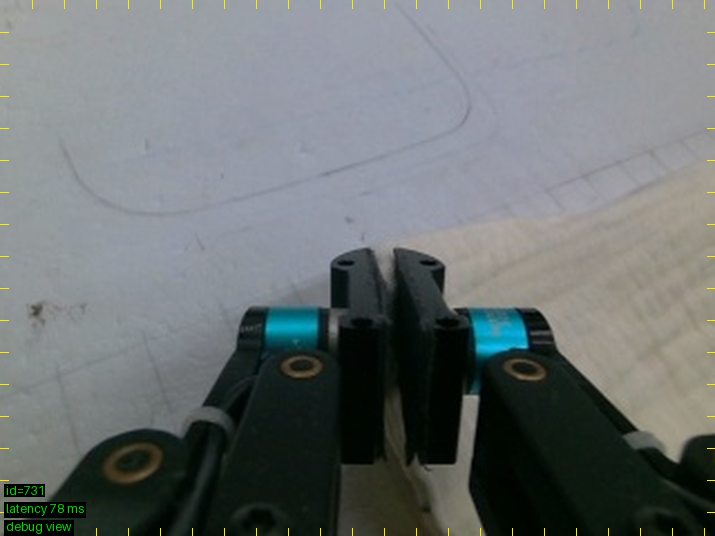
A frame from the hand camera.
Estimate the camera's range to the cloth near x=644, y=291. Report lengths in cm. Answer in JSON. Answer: {"value_cm": 15.8}
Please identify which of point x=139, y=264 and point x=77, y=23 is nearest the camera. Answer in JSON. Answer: {"value": "point x=139, y=264"}
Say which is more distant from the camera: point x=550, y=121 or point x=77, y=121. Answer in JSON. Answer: {"value": "point x=550, y=121"}
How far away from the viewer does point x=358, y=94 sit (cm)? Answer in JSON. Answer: {"value_cm": 17.6}
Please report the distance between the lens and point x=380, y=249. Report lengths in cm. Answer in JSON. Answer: {"value_cm": 14.2}
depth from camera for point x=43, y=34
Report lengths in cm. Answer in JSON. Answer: {"value_cm": 15.8}
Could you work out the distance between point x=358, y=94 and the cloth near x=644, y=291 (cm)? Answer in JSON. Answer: {"value_cm": 11.7}
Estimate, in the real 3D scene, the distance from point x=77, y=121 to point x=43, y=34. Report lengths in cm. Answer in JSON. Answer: {"value_cm": 4.4}
